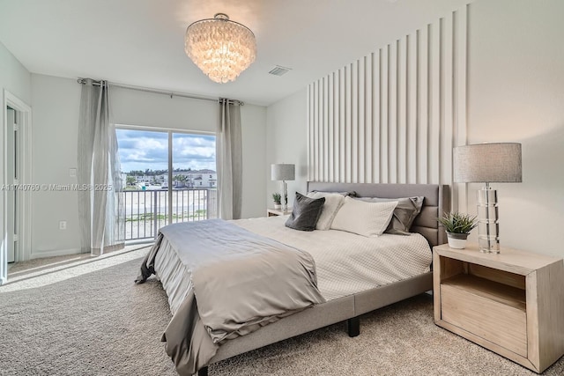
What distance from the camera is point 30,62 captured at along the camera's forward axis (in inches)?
140

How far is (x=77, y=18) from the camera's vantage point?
8.41ft

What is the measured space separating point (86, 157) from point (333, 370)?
4.48 metres

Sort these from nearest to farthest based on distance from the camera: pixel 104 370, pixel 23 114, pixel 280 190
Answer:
pixel 104 370
pixel 23 114
pixel 280 190

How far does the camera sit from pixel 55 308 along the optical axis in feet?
7.93

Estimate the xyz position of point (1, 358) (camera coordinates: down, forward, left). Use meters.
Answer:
(1.09, 1.75, 1.80)

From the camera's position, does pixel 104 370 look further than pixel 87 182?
No

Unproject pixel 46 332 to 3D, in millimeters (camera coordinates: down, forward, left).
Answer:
(1087, 2053, 1773)

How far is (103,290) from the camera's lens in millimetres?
2826

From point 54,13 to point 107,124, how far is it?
1.99 metres

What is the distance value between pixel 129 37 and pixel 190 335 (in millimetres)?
2995

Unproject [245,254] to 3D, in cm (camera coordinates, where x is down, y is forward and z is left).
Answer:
(43, 174, 23)

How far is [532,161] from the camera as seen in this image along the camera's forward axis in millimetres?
2057

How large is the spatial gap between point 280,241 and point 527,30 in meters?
2.50

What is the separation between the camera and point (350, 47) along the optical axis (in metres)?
3.12

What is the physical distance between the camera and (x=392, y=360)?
1.72 meters

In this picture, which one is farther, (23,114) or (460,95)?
(23,114)

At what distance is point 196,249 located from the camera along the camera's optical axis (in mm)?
1954

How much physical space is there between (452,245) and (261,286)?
152cm

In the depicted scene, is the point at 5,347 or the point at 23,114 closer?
the point at 5,347

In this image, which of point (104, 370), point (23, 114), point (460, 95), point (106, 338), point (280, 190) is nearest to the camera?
point (104, 370)

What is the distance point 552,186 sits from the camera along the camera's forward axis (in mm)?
1961

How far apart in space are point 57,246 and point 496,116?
567 cm
